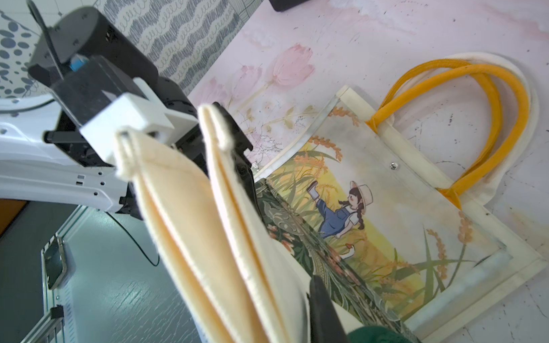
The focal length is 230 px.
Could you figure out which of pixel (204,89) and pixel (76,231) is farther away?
Pixel (76,231).
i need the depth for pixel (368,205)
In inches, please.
14.0 inches.
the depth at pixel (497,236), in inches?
10.5 inches.
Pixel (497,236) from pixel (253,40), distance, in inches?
25.1 inches.
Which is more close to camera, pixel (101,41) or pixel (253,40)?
Pixel (101,41).
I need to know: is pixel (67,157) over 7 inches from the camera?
Yep.
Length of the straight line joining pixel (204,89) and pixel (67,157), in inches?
17.6 inches.
